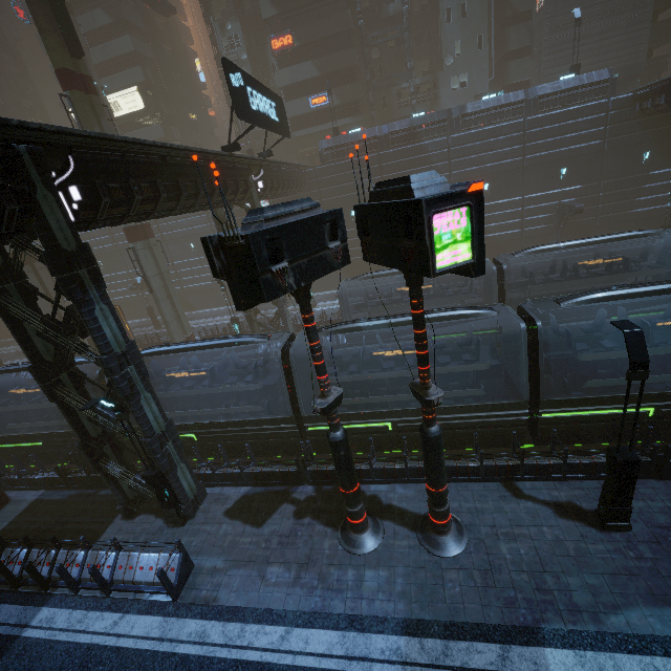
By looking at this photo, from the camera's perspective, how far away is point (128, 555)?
10430 mm

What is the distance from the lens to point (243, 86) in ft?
46.0

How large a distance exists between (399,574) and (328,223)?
9195 mm

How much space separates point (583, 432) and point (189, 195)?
17.3 meters

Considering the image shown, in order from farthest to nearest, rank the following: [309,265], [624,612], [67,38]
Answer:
[67,38], [624,612], [309,265]

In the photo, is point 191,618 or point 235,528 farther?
point 235,528

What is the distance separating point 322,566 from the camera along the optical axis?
963 cm

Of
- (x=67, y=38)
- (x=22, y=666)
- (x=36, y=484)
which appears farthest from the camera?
(x=67, y=38)

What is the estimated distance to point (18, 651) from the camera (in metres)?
9.16

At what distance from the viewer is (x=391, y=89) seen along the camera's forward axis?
38188 mm

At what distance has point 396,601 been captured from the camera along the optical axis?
8.48 m

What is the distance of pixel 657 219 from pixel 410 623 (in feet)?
123

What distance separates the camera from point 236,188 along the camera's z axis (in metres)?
17.6

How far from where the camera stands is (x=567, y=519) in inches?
373

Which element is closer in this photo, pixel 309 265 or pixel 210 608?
pixel 309 265

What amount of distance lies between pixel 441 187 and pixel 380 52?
42.7 meters

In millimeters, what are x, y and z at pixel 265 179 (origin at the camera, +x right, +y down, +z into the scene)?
(-4471, -9985, 21516)

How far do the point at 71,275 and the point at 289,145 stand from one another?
4025 cm

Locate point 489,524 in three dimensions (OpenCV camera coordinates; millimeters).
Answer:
(4482, 5522, 9789)

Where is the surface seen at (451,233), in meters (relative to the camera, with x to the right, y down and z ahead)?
(1.85, -1.63, 5.34)

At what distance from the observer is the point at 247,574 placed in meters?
9.87

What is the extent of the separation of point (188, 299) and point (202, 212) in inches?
409

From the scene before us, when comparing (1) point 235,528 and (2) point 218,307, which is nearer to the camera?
(1) point 235,528
